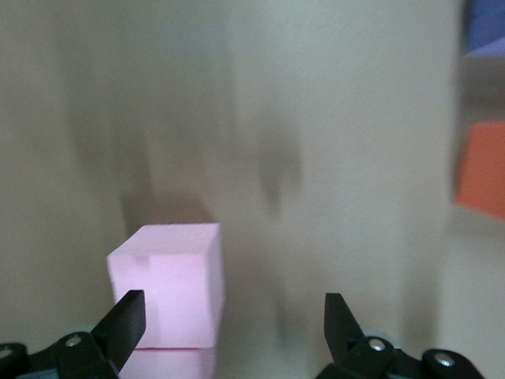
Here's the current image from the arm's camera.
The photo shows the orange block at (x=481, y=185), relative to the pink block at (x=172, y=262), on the right.
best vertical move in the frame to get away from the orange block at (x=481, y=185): down
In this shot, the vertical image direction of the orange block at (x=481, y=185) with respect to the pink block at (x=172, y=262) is up.
